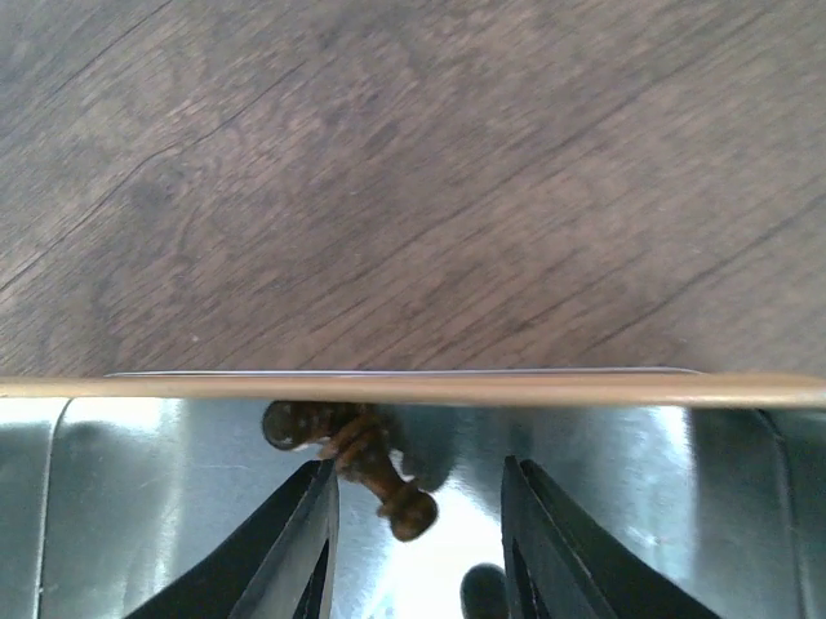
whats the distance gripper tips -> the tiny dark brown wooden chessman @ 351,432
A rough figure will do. 2 centimeters
